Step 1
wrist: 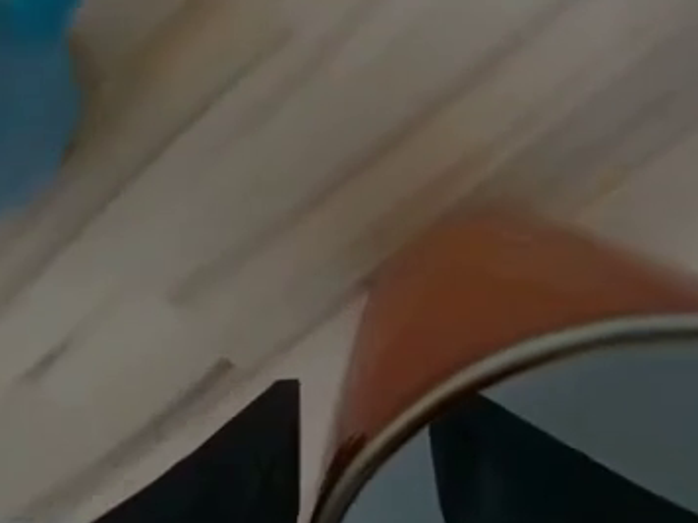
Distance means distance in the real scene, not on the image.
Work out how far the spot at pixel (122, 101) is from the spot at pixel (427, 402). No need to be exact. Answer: 134 mm
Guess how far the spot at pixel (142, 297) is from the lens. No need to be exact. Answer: 200 mm
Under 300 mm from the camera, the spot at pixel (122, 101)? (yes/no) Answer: Yes
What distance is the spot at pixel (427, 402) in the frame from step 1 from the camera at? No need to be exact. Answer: 96 mm
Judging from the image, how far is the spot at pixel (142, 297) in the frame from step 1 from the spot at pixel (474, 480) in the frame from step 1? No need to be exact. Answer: 143 mm
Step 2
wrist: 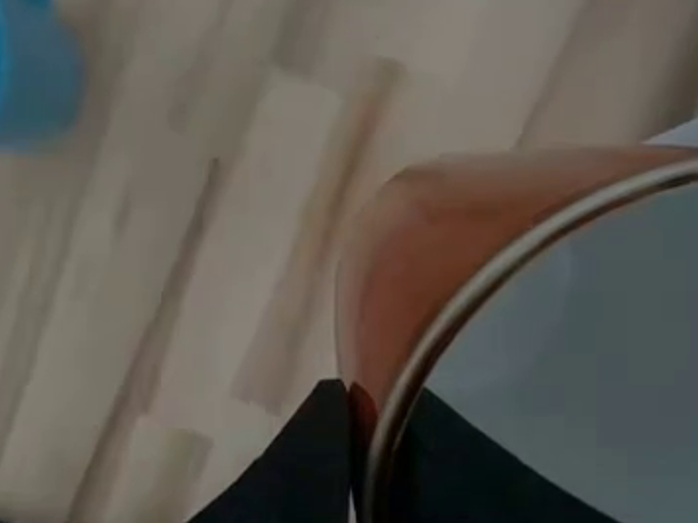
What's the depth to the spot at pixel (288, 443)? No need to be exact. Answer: 78 mm
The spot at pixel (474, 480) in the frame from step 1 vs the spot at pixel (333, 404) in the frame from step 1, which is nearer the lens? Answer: The spot at pixel (474, 480) in the frame from step 1
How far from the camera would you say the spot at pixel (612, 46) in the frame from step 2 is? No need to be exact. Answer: 340 mm
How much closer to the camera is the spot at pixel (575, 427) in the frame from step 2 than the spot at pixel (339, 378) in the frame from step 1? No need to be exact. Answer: 48 mm
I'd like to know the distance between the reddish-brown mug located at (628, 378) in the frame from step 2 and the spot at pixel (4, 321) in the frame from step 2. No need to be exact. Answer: 328 mm
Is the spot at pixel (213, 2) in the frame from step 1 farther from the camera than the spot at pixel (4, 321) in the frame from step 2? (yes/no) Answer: No
